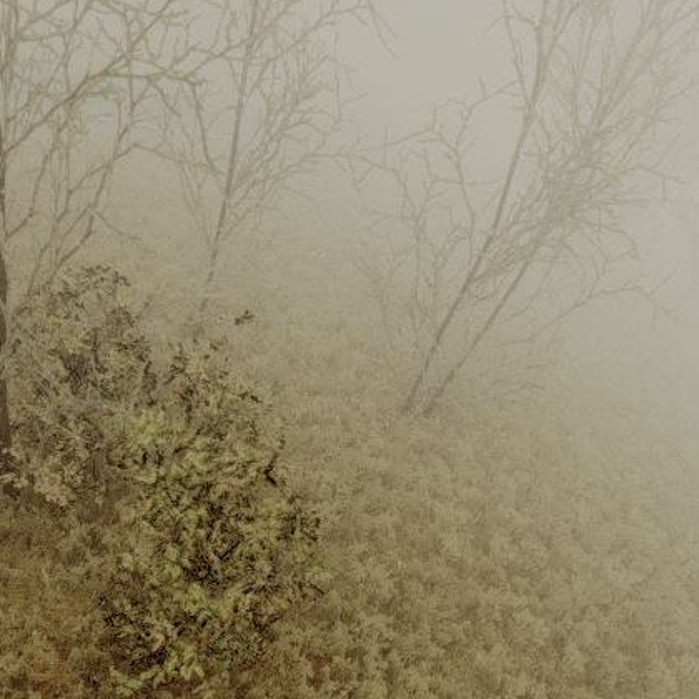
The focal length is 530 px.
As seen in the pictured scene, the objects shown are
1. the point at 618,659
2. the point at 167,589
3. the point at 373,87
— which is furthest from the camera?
the point at 373,87

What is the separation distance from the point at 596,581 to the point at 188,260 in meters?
12.1

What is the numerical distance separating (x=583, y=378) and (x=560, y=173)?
1043 cm

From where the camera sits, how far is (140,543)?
4444mm

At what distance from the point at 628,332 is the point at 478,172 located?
24862 mm

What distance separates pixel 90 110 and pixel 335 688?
72.8 ft

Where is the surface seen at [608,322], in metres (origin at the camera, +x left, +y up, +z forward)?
(-11.31, 1.18, 22.37)

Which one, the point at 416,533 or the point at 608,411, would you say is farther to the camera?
the point at 608,411

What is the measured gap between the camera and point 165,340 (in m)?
11.4

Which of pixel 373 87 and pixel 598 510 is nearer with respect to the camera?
pixel 598 510

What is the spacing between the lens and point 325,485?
921cm

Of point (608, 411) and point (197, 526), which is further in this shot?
point (608, 411)

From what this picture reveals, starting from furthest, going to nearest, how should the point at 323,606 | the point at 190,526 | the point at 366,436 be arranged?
the point at 366,436 → the point at 323,606 → the point at 190,526

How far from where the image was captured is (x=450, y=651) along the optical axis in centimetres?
776

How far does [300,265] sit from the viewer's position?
16325 mm

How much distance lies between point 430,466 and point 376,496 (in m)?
1.91

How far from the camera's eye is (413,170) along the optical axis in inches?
1371

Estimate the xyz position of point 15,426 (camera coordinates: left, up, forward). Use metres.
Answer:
(4.18, -1.00, 7.07)

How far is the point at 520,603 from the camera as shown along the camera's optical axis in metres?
8.45

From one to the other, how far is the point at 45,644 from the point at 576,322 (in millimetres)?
20799

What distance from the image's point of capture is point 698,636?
8.89 meters

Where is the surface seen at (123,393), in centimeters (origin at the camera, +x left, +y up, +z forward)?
(303, -62, 751)

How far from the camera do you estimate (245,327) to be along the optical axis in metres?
12.4
